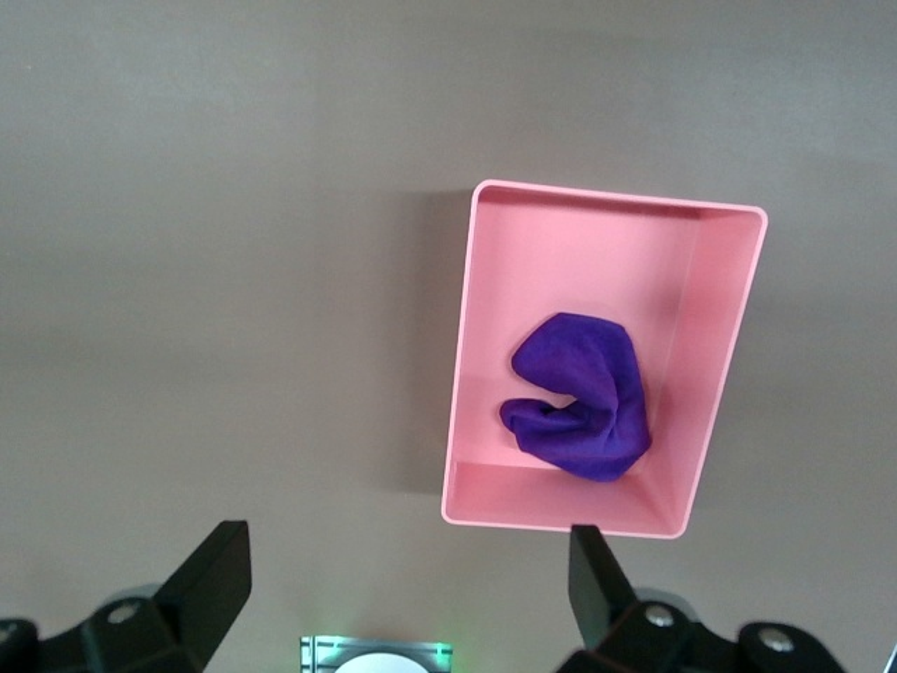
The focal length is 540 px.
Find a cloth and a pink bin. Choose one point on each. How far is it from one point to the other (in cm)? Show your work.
Cloth: pixel (580, 356), depth ≈ 55.8 cm
Pink bin: pixel (662, 267), depth ≈ 54.5 cm
Difference across the image ≈ 12.1 cm
Depth difference = 55.8 - 54.5 = 1.3 cm
Distance = sqrt(difference across the image^2 + depth difference^2) = sqrt(12.1^2 + 1.3^2) = 12.2 cm
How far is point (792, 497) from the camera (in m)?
0.629
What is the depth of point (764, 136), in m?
0.507
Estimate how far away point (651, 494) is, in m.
0.588
